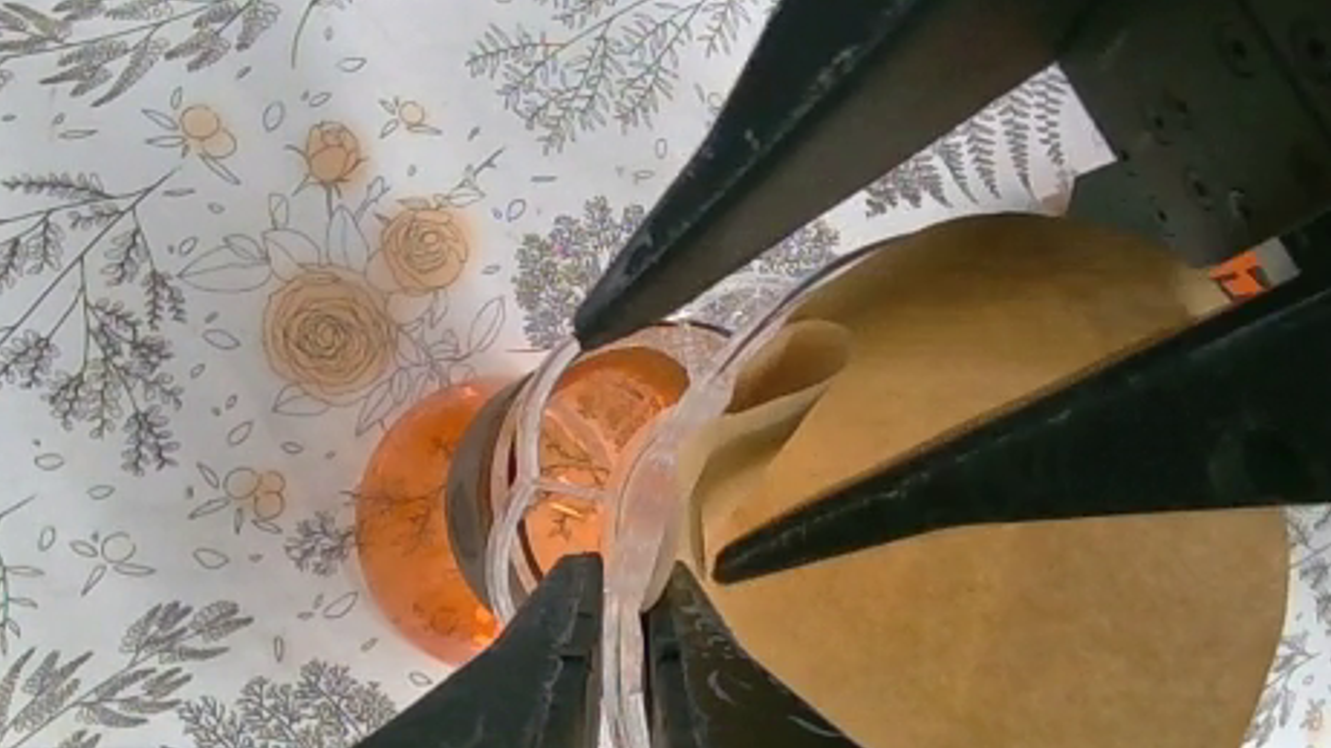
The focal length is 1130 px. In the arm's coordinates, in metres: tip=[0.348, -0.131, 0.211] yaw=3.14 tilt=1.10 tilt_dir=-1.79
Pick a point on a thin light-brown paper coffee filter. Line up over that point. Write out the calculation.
Thin light-brown paper coffee filter: pixel (1040, 648)
Going straight down, the gripper lands at: (622, 586)
Gap right in the picture ~ 0.060 m
Gap up in the picture ~ -0.007 m
Picture right, in the arm's axes = (cos(yaw), sin(yaw)) = (cos(3.14), sin(3.14)) = (-1.000, 0.002)
Picture up, in the arm's axes = (-sin(yaw), cos(yaw)) = (-0.002, -1.000)
Move = gap right * picture right + gap up * picture up = 0.060 * (-1.000, 0.002) + (-0.007) * (-0.002, -1.000) = (-0.060, 0.007) m
Target = tip + move = (0.348, -0.131) + (-0.060, 0.007) = (0.288, -0.124) m
Distance to move = sqrt((-0.060)**2 + 0.007**2) = 0.060 m
Lined up before the move (within 0.02 m)? 0.060 >= 0.02, so no
